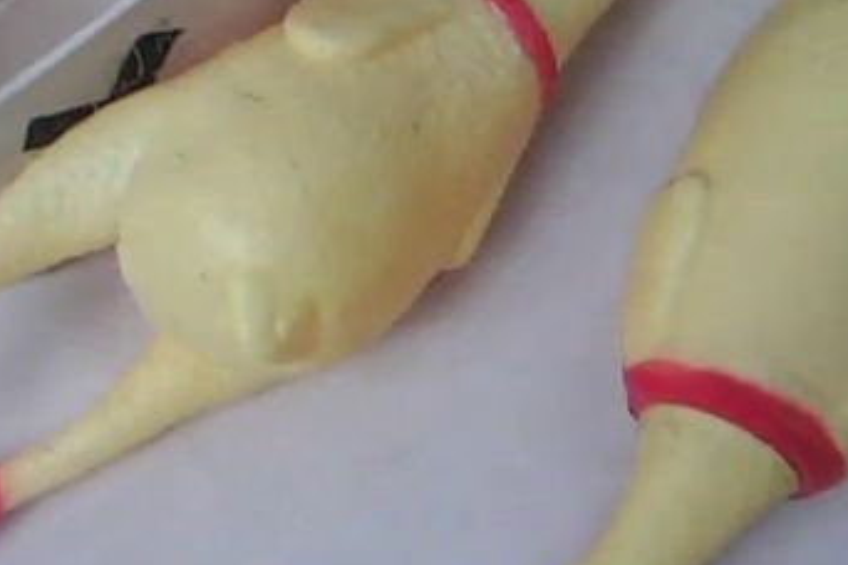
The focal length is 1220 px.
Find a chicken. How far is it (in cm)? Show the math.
Location: (278, 194)
Endpoints: (239, 43), (396, 321)
Apparent size = √((396 - 239)² + (321 - 43)²) = 319 px
Physical size ≈ 8.0 cm
Depth = focal length × physical size / apparent size = 1220 × 8.0 / 319 = 30.6 cm
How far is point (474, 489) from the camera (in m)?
0.337
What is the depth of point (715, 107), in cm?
30.9
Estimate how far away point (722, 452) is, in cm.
27.9
